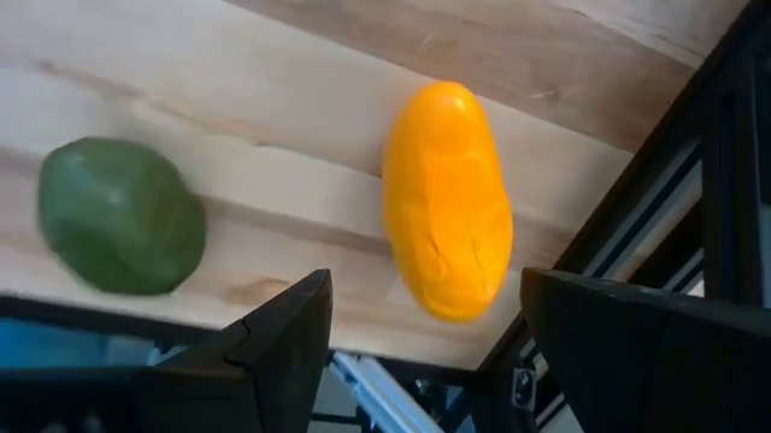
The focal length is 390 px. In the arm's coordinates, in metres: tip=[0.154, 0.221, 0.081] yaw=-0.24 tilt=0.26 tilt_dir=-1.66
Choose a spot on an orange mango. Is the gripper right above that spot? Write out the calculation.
Orange mango: at (448, 197)
Spot straight below the gripper: (416, 198)
Error right in the image ≈ 0.012 m
Error up in the image ≈ 0.001 m
Image right, in the arm's axes = (cos(yaw), sin(yaw)) = (cos(-0.24), sin(-0.24)) = (0.971, -0.238)
Image up, in the arm's axes = (-sin(yaw), cos(yaw)) = (0.238, 0.971)
Move = error right * image right + error up * image up = 0.012 * (0.971, -0.238) + 0.001 * (0.238, 0.971) = (0.012, -0.002) m
New position = tip + move = (0.154, 0.221) + (0.012, -0.002) = (0.166, 0.219) m
Distance to move = sqrt(0.012^2 + (-0.002)^2) = 0.012 m
Lined up (within 0.02 m)? 0.012 < 0.02, so yes
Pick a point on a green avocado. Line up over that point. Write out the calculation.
Green avocado: at (121, 215)
Spot straight below the gripper: (416, 198)
Error right in the image ≈ -0.111 m
Error up in the image ≈ -0.006 m
Image right, in the arm's axes = (cos(yaw), sin(yaw)) = (cos(-0.24), sin(-0.24)) = (0.971, -0.238)
Image up, in the arm's axes = (-sin(yaw), cos(yaw)) = (0.238, 0.971)
Move = error right * image right + error up * image up = -0.111 * (0.971, -0.238) + (-0.006) * (0.238, 0.971) = (-0.109, 0.021) m
New position = tip + move = (0.154, 0.221) + (-0.109, 0.021) = (0.045, 0.242) m
Distance to move = sqrt((-0.109)^2 + 0.021^2) = 0.111 m
Already lined up (within 0.02 m)? 0.111 >= 0.02, so no
